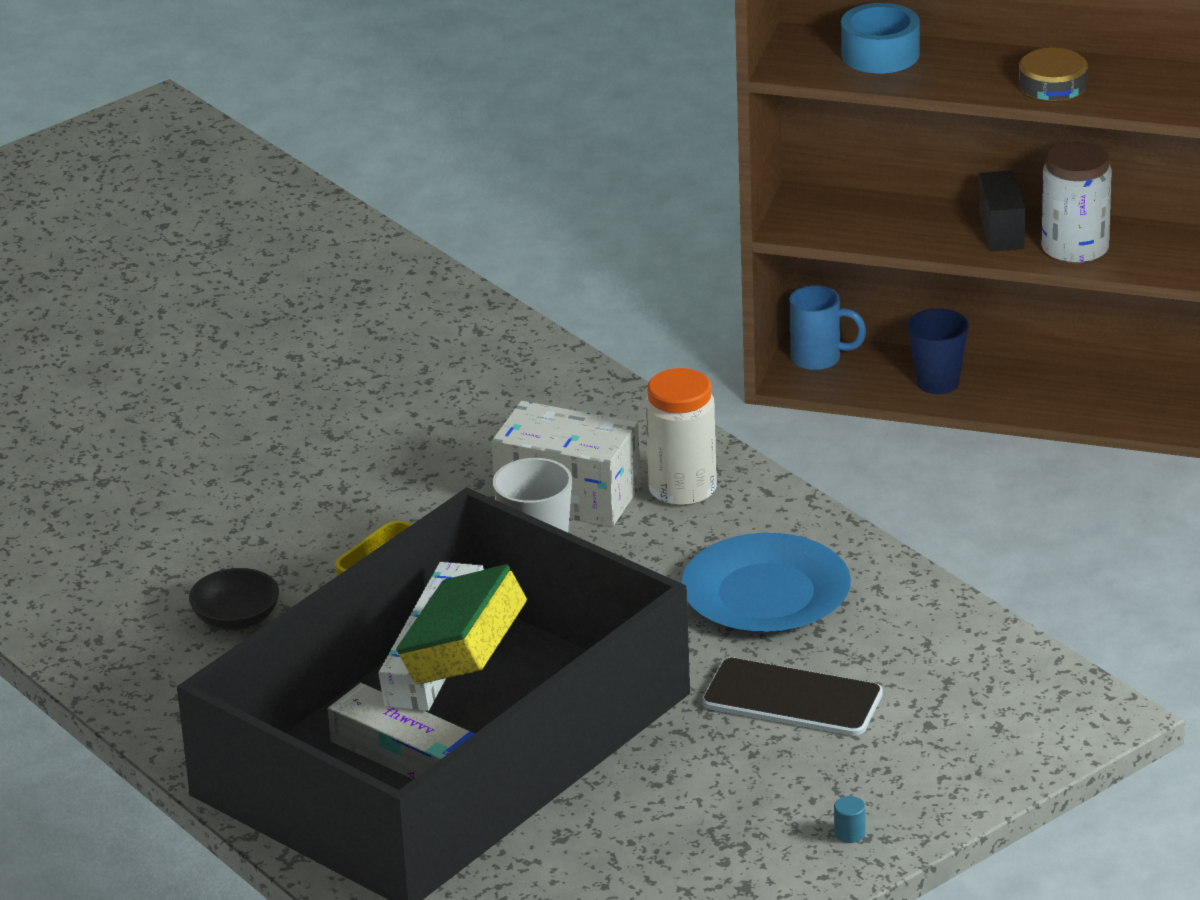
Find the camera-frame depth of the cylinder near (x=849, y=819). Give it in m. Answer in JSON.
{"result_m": 3.64}
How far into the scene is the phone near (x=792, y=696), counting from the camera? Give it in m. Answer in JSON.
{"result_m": 3.81}
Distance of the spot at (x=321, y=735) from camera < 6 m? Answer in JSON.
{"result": true}
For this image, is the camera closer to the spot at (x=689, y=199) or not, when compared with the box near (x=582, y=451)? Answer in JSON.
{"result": false}
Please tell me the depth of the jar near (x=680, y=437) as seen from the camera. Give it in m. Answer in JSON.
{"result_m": 4.04}
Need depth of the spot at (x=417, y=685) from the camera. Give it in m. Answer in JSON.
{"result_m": 3.74}
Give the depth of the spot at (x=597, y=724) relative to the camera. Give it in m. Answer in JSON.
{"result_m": 3.73}
